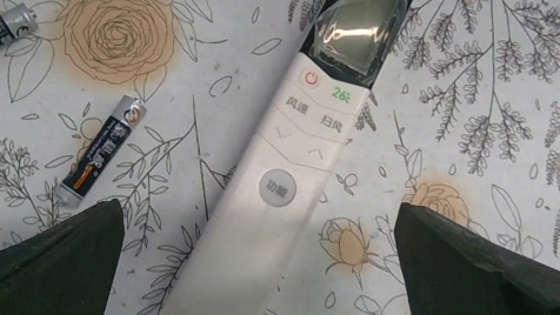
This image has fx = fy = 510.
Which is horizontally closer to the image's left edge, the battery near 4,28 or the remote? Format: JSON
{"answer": "the battery"}
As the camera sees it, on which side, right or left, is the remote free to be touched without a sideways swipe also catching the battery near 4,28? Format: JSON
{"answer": "right"}
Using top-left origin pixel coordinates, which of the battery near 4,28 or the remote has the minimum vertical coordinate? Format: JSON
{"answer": "the battery"}
